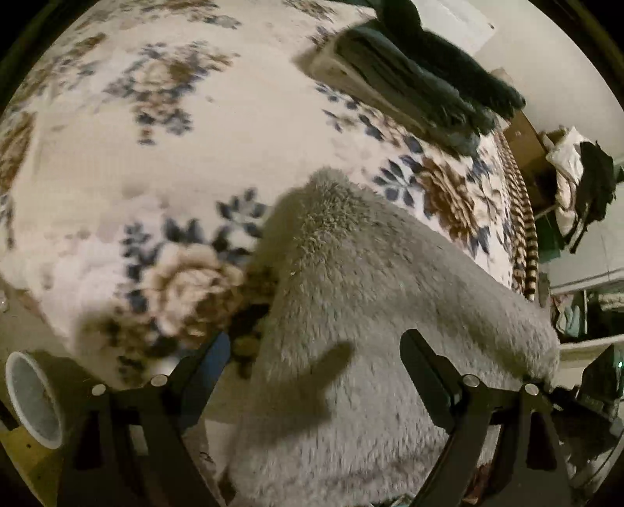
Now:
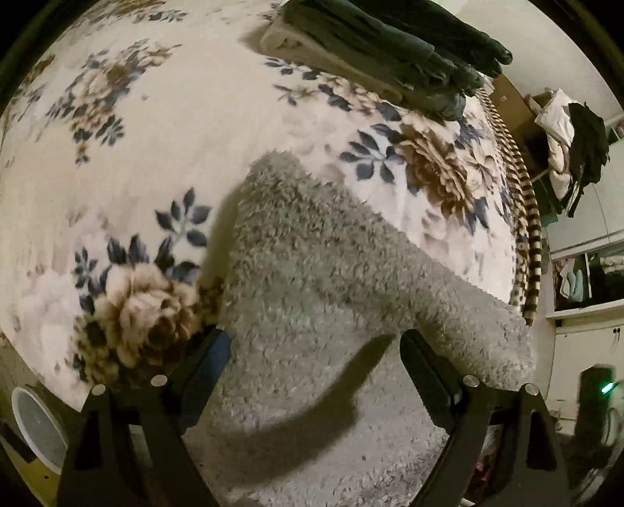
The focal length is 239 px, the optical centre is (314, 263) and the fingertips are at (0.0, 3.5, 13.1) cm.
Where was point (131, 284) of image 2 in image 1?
[183, 261]
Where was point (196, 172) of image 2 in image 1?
[256, 174]
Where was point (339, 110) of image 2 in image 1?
[374, 139]
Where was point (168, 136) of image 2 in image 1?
[232, 138]
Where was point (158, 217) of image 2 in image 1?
[218, 207]
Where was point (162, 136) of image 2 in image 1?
[227, 137]
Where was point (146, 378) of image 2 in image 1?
[186, 347]
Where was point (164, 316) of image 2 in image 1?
[212, 292]
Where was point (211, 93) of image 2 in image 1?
[269, 108]
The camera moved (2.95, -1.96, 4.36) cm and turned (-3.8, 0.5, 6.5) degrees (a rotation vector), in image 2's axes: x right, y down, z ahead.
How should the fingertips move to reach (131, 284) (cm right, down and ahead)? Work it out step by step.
Same point in image 1: (183, 261)
Lens distortion: too large to triangulate
Depth by eye ≈ 16.1 cm
Right of the camera ≈ -15.7 cm
Down from the camera ≈ 1.8 cm
Offset = (right, down, depth) - fingertips = (-15.7, 1.8, 16.1) - (0.0, 3.5, 13.1) = (-15.7, -1.7, 3.0) cm
Is that point where the fingertips would close? no
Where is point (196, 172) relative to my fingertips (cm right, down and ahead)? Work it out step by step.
Same point in image 1: (256, 174)
Lens distortion: too large to triangulate
Depth by eye ≈ 17.0 cm
Right of the camera ≈ -9.7 cm
Down from the camera ≈ -7.6 cm
Offset = (right, down, depth) - fingertips = (-9.7, -7.6, 17.0) - (0.0, 3.5, 13.1) = (-9.7, -11.1, 3.9) cm
Is that point where the fingertips would close? no
